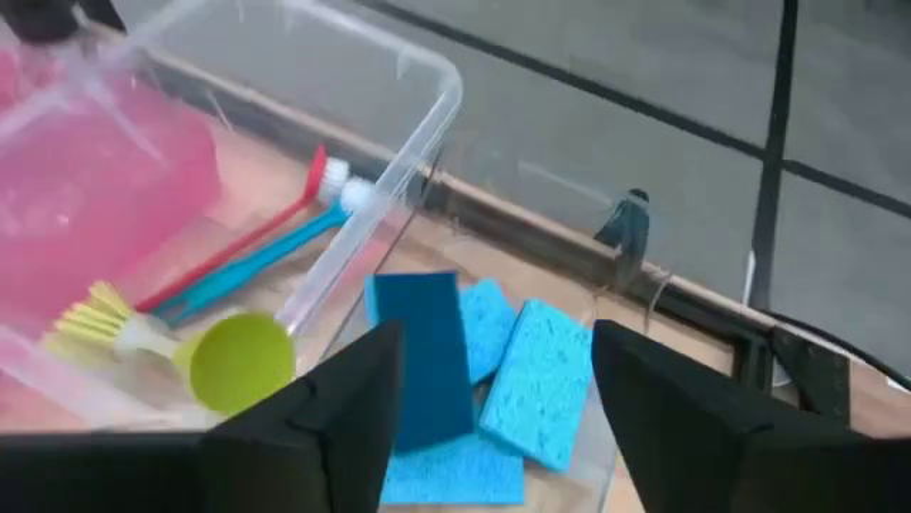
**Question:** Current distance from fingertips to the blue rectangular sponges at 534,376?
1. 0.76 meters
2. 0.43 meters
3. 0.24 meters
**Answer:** 3.

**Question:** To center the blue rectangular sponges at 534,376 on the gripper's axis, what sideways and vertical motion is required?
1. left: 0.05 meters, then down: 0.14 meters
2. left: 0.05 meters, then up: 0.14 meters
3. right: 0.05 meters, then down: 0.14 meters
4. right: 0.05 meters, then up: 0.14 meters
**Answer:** 3.

